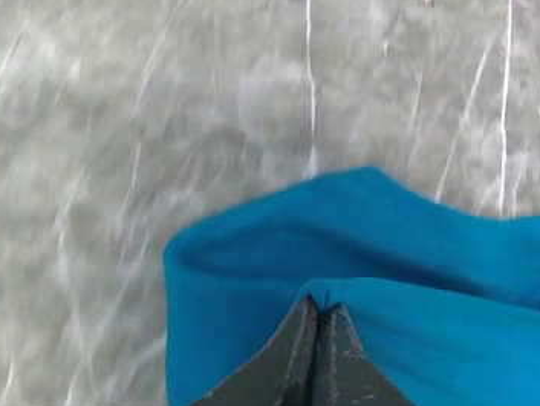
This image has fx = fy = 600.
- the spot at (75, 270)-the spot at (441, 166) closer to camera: The spot at (75, 270)
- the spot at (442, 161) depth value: 261mm
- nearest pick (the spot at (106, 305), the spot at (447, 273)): The spot at (106, 305)
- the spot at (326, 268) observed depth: 236mm
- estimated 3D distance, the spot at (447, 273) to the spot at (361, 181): 56mm
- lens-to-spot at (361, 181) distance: 244mm
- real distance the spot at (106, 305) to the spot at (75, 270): 16mm
